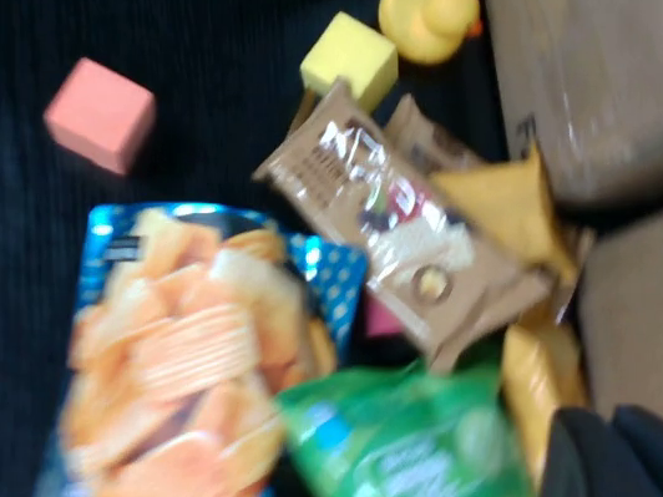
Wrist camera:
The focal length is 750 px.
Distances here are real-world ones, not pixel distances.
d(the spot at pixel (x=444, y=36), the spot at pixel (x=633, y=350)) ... 19.0 cm.
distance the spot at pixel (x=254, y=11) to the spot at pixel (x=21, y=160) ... 14.6 cm.
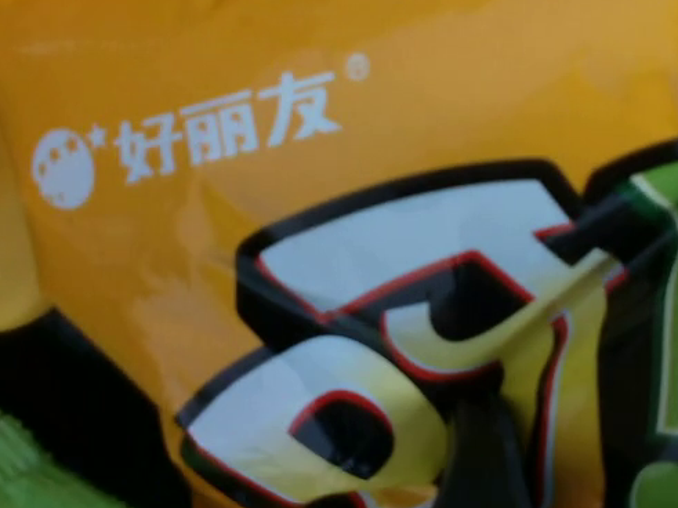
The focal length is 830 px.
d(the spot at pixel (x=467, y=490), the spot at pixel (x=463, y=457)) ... 0.8 cm.
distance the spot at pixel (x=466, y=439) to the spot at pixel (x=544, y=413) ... 6.1 cm.
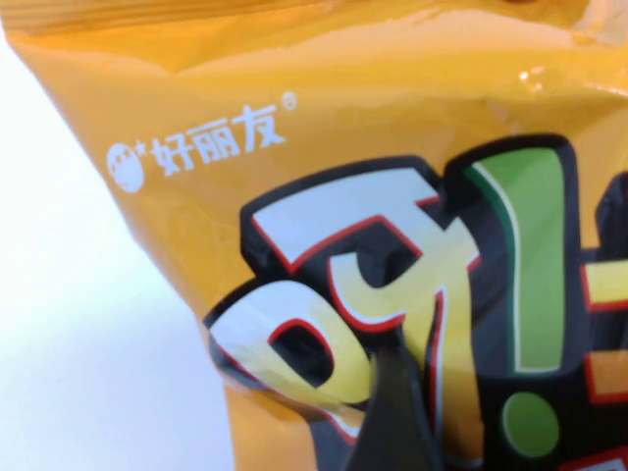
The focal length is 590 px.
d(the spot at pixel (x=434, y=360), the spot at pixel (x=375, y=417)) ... 7.6 cm.
